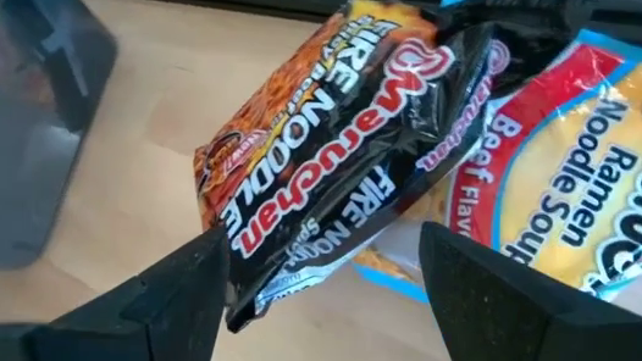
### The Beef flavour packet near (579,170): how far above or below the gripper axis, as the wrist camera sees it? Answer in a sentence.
In the wrist view, the vertical jog that puts the tool tip in line with the Beef flavour packet near (579,170) is 0.014 m up.

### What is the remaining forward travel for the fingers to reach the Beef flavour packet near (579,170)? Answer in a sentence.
Moving straight along its axis, the tool tip reaches the level of the Beef flavour packet near (579,170) after 0.025 m.

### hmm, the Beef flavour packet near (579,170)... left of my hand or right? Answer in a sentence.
With respect to the fingers, the Beef flavour packet near (579,170) is located on the right.

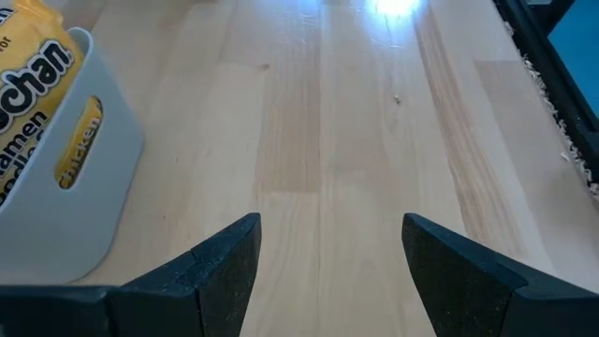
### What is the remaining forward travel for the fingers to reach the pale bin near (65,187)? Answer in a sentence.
Moving straight along its axis, the tool tip reaches the level of the pale bin near (65,187) after 0.043 m.

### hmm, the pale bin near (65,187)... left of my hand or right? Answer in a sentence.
With respect to the fingers, the pale bin near (65,187) is located on the left.

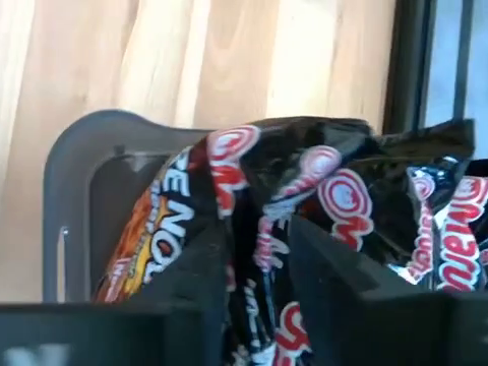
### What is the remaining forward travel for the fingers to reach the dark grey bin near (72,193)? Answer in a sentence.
Moving straight along its axis, the tool tip reaches the level of the dark grey bin near (72,193) after 0.062 m.

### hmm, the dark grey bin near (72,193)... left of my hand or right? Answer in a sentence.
With respect to the fingers, the dark grey bin near (72,193) is located on the left.

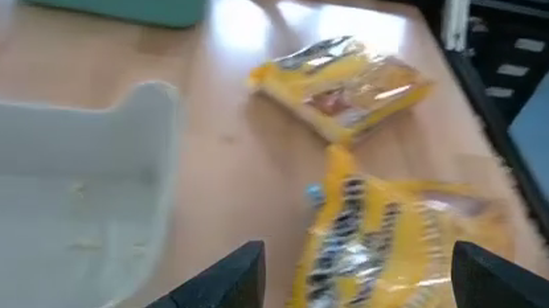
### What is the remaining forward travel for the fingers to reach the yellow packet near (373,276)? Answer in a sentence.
Moving straight along its axis, the tool tip reaches the level of the yellow packet near (373,276) after 0.076 m.

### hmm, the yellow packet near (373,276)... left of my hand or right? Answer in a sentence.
With respect to the fingers, the yellow packet near (373,276) is located on the right.

